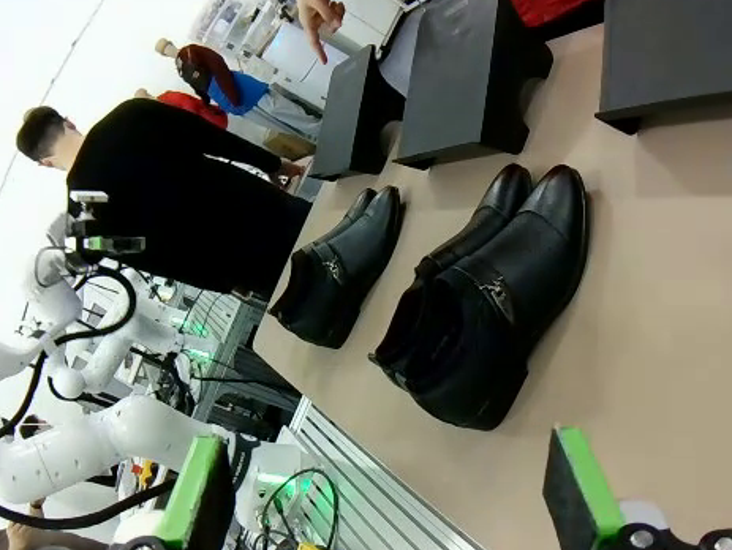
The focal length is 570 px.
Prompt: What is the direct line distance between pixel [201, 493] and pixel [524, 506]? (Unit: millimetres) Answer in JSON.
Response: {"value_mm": 395}

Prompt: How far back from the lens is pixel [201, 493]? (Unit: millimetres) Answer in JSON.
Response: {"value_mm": 118}

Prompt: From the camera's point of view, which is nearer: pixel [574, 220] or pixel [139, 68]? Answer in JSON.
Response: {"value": "pixel [574, 220]"}

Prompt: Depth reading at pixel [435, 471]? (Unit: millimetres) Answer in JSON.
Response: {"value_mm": 560}

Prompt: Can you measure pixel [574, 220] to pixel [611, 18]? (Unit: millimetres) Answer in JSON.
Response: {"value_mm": 199}

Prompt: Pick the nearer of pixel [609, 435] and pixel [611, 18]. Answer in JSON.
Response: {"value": "pixel [609, 435]"}

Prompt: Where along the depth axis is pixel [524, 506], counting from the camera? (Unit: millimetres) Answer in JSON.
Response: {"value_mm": 444}

